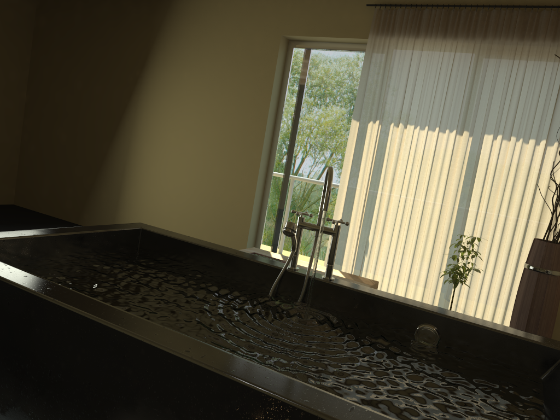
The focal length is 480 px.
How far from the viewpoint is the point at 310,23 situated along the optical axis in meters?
4.38

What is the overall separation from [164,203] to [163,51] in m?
1.62

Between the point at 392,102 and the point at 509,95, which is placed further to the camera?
the point at 392,102

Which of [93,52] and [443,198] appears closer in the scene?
[443,198]

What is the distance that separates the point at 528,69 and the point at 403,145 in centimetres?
104

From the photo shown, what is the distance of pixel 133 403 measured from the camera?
1.13 metres

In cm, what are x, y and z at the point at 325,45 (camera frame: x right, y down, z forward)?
(42, -146, 449)

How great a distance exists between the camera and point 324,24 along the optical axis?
4323 millimetres

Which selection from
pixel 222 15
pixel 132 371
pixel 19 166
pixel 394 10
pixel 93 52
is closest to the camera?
pixel 132 371

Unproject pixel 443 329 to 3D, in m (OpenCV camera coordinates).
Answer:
(0.59, 0.46, 1.75)

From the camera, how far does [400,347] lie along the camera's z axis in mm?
1669

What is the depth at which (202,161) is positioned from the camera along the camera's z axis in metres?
4.95

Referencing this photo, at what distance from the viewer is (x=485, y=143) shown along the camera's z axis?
3.70 meters

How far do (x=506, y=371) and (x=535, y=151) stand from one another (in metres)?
2.40

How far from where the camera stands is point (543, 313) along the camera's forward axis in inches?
112

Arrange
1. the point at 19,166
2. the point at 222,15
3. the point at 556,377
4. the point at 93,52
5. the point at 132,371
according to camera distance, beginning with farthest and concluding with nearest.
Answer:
the point at 19,166 > the point at 93,52 > the point at 222,15 > the point at 556,377 > the point at 132,371

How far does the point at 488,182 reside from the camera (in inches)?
145

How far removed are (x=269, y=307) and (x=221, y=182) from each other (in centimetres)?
307

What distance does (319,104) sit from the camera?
453cm

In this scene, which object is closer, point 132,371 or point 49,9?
point 132,371

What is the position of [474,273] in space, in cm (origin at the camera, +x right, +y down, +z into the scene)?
(149, 55, 373)

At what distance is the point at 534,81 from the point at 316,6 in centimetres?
194

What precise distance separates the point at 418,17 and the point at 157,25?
278cm
